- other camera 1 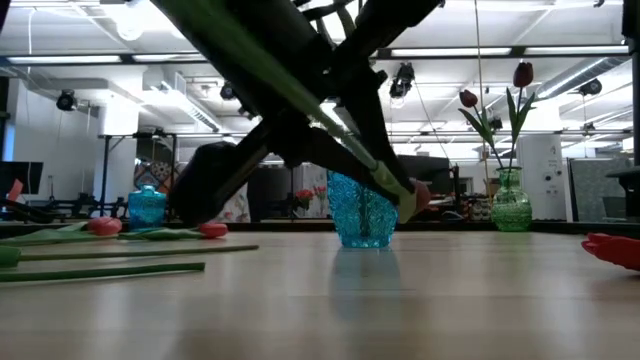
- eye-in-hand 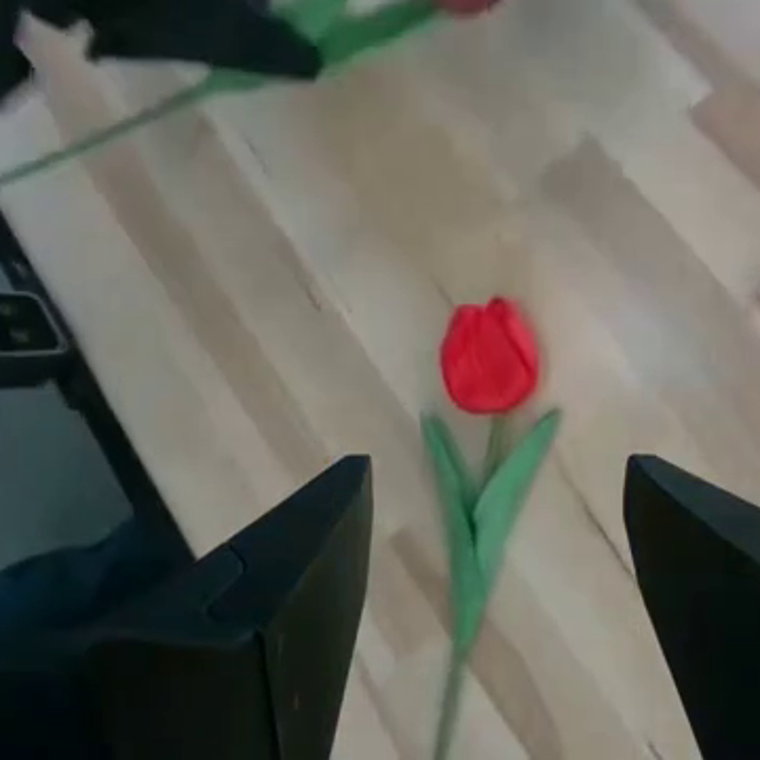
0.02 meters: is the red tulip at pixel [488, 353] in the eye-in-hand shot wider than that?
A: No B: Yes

B

